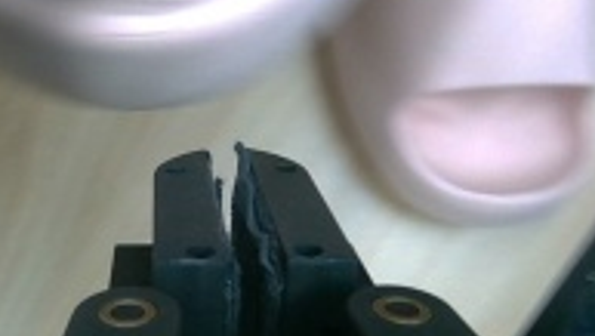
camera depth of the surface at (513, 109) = 0.319 m
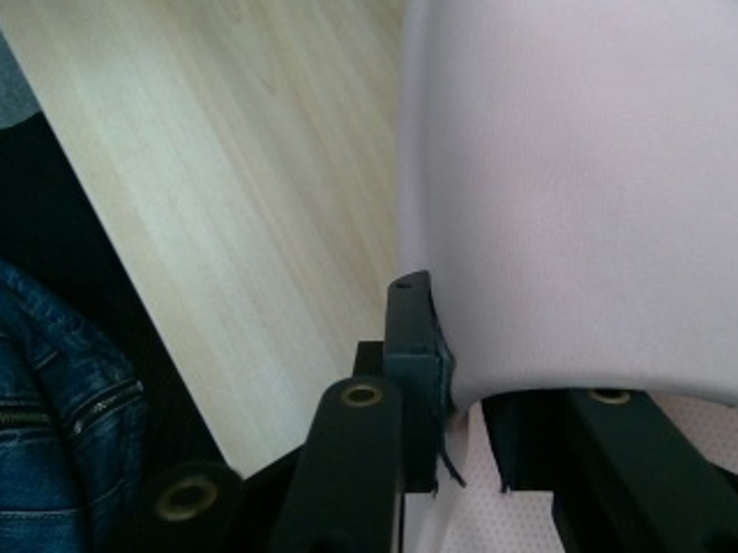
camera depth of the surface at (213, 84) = 0.306 m
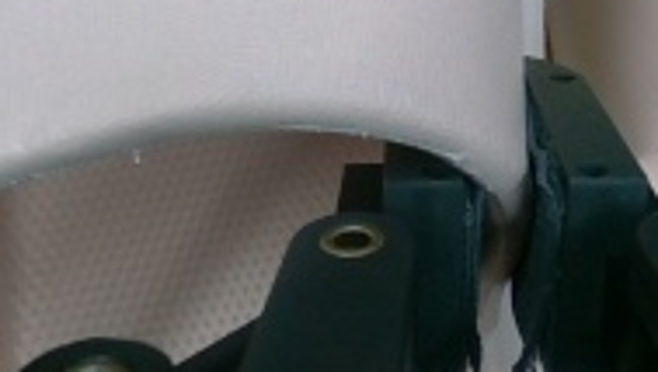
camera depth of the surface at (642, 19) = 0.284 m
